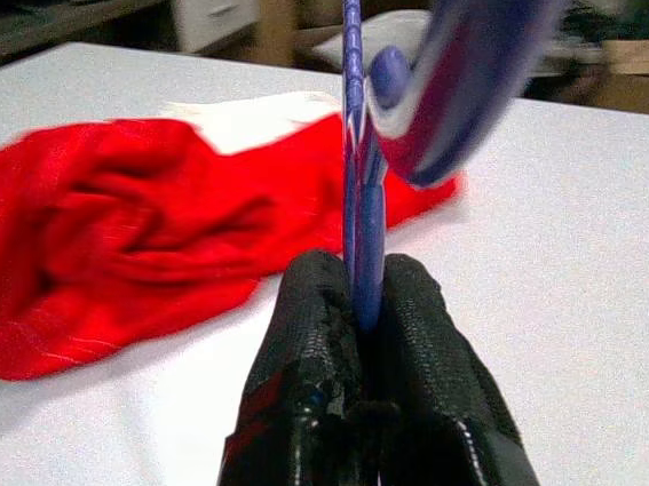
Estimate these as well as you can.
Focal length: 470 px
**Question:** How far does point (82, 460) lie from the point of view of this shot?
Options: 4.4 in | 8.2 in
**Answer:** 8.2 in

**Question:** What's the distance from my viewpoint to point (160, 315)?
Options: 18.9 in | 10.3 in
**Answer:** 10.3 in

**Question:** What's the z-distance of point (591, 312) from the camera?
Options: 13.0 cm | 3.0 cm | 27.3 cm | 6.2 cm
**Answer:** 27.3 cm

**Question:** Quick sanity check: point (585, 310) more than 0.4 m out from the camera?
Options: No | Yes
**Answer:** No

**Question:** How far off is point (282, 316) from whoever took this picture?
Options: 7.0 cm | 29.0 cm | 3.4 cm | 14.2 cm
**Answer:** 7.0 cm

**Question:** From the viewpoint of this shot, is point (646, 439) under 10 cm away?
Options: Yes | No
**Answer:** No

